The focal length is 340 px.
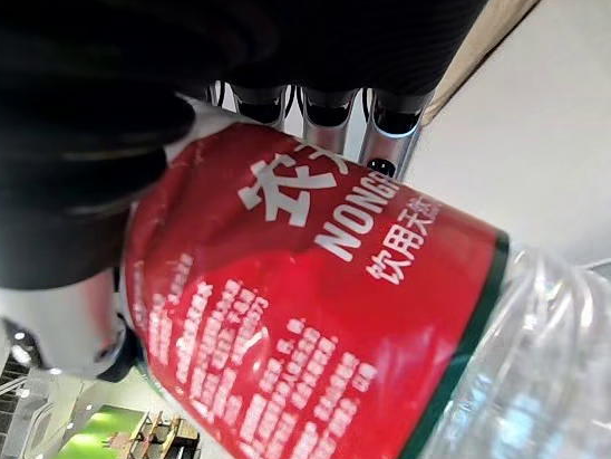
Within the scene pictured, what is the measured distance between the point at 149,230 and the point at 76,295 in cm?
1.7

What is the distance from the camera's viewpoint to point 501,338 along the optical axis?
61 millimetres

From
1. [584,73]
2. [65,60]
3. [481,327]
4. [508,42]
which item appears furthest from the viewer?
[508,42]

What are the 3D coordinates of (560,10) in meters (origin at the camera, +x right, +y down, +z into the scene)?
(0.329, -0.283, 0.427)

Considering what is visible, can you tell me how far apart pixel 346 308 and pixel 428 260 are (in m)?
0.020

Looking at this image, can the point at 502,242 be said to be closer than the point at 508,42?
Yes

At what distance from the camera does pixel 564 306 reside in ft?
0.208

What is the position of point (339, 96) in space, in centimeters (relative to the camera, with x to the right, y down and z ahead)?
(1.0, -3.7, 9.5)

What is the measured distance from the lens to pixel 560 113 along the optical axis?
38.6 cm

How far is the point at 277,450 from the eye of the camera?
63mm

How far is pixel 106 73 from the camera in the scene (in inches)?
1.70

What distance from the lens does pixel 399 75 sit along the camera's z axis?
7.1 centimetres

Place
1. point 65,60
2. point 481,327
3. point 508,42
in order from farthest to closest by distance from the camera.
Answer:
point 508,42, point 481,327, point 65,60

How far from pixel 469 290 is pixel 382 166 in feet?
0.257

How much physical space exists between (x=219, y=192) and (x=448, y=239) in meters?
0.050

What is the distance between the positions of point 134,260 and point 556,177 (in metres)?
0.450

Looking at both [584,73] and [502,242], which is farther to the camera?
[584,73]

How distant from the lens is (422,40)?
0.062 m

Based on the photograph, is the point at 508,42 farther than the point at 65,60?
Yes

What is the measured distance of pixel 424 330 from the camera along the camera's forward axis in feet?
0.201

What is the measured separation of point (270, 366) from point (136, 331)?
3.2 cm

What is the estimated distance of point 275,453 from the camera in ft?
0.207

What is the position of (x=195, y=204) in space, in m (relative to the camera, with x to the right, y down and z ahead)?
(-0.023, -0.005, 0.072)
